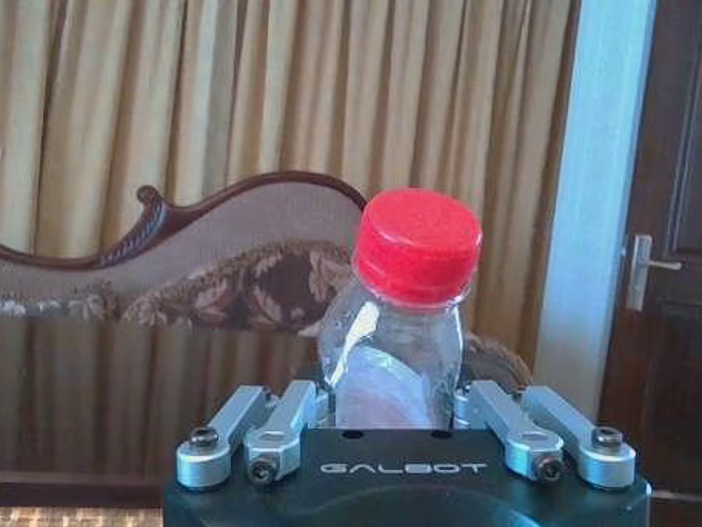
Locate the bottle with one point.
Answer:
(394, 335)

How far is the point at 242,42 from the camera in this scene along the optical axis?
2.476 meters

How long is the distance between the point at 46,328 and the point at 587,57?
213.6cm

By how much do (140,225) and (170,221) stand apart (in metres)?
0.093

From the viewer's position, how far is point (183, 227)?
1.992 m

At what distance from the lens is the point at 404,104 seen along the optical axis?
8.589ft

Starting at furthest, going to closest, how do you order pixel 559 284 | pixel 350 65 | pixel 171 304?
pixel 350 65 → pixel 559 284 → pixel 171 304

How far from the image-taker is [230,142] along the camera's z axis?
2.514 m

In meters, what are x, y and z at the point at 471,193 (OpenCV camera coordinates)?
(0.542, -0.315, 2.689)

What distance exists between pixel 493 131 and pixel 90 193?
1750 mm

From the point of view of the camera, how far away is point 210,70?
7.878 ft

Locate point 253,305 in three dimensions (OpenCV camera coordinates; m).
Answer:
(-0.283, 0.122, 1.760)

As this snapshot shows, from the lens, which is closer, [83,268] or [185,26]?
[83,268]

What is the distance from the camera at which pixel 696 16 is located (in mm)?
1804

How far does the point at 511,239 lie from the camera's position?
282.8 cm

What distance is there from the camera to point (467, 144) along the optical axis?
272.4cm

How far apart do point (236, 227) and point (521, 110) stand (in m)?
1.534

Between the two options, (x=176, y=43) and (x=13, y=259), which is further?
(x=176, y=43)
